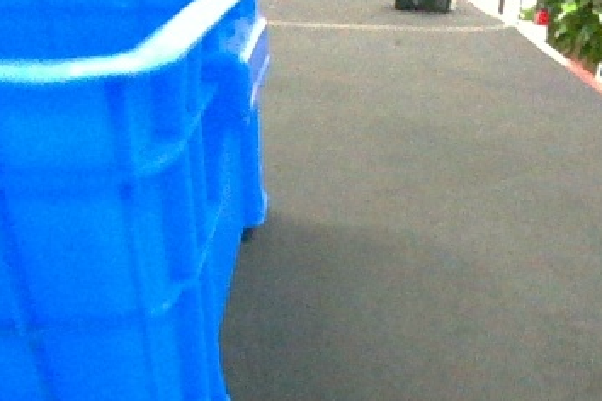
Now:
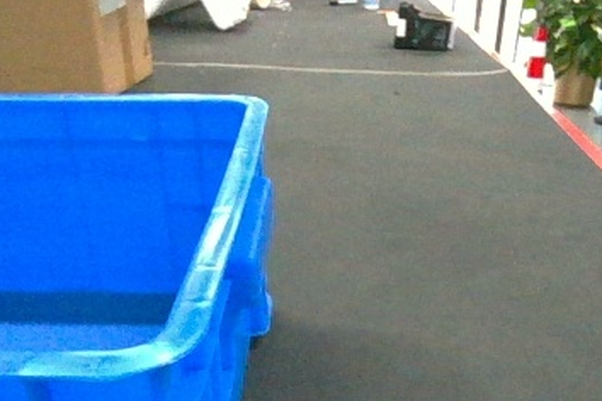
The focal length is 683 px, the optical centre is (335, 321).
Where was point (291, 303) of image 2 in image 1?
[289, 203]
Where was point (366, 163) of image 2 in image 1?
[367, 97]
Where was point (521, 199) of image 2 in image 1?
[531, 126]
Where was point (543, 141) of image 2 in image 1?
[552, 80]
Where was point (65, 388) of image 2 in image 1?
out of view
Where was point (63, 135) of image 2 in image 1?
out of view
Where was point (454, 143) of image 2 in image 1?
[459, 81]
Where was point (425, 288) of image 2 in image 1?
[433, 195]
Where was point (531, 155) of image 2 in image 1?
[540, 91]
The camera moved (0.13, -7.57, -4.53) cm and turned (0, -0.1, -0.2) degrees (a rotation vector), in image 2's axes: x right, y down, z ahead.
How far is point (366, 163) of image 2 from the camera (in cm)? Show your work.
In image 1: (367, 97)
Lens distortion: small
Without the rotation = (367, 97) rotated by (0, 0.1, 0.2) degrees = (369, 97)
Shift in y = 97 - 163 = -66 px
Pixels from centre = 97 - 321 = -224 px
Depth = (focal length * move down - pixels from centre * move ahead) / shift = (683 * (-7.57) - (-224) * (-4.53)) / (-66) = (-5170.31 - 1014.72) / (-66) = -6185.03 / (-66) = 93.7 cm
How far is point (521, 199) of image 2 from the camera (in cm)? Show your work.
In image 1: (531, 126)
Lens distortion: small
Without the rotation = (531, 126) rotated by (0, 0.1, 0.2) degrees = (533, 127)
Shift in y = 127 - 199 = -72 px
Pixels from centre = 127 - 321 = -194 px
Depth = (focal length * move down - pixels from centre * move ahead) / shift = (683 * (-7.57) - (-194) * (-4.53)) / (-72) = (-5170.31 - 878.82) / (-72) = -6049.13 / (-72) = 84.0 cm
